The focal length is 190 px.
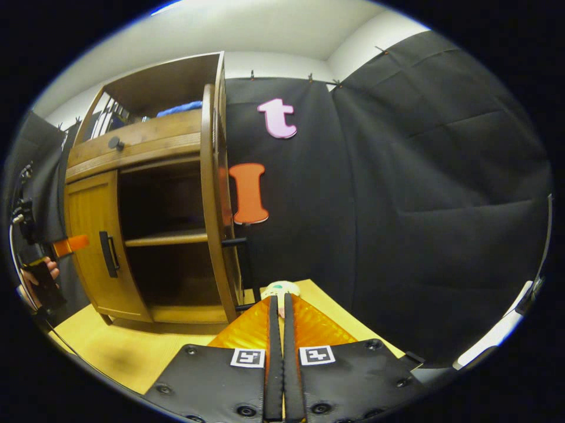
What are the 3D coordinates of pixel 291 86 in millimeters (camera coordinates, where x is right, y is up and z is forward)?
(74, 976, 1034)

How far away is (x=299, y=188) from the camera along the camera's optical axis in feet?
3.35

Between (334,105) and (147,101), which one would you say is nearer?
(147,101)

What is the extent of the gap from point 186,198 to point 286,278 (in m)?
0.73

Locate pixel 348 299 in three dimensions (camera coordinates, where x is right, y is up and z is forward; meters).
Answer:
(0.443, -0.650, 1.066)

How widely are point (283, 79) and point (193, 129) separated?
103.7cm

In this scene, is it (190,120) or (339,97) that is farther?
(339,97)

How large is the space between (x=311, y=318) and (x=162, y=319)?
600 mm

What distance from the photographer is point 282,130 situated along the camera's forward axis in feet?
3.26

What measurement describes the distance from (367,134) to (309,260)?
2.943ft

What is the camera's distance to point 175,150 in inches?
16.53

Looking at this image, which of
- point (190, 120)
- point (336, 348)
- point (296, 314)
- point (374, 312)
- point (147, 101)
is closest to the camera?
point (336, 348)

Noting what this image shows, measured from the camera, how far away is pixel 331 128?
1052mm

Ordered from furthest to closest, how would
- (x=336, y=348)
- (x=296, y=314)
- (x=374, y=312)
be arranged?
1. (x=374, y=312)
2. (x=296, y=314)
3. (x=336, y=348)

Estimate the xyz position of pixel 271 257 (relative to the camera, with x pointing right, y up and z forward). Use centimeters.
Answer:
(-6.2, -28.6, 101.7)

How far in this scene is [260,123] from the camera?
96.5 cm

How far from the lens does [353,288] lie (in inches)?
42.26

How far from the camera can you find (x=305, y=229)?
3.391 ft

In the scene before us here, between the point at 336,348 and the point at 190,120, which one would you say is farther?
the point at 190,120

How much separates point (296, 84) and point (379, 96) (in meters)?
0.58

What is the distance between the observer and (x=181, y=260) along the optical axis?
0.79 metres

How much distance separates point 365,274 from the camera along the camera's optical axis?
0.99 meters

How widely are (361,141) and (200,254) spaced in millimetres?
1120
